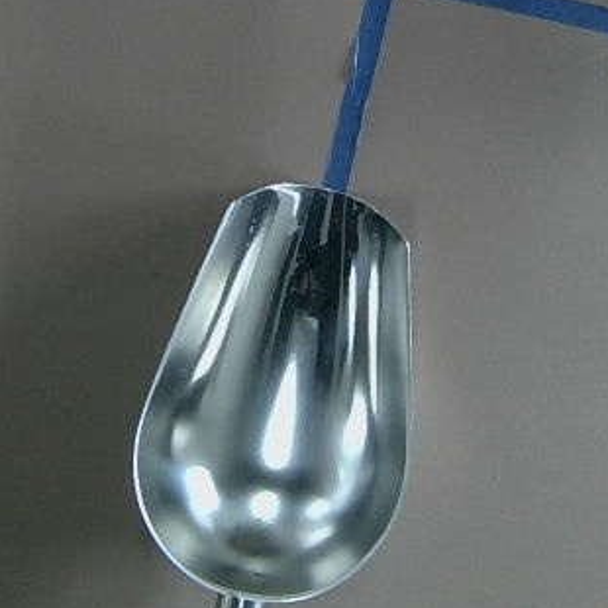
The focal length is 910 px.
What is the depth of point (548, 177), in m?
0.36
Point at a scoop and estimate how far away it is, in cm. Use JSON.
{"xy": [269, 450], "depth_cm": 33.1}
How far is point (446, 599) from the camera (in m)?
0.36
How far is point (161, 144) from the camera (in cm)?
36.3
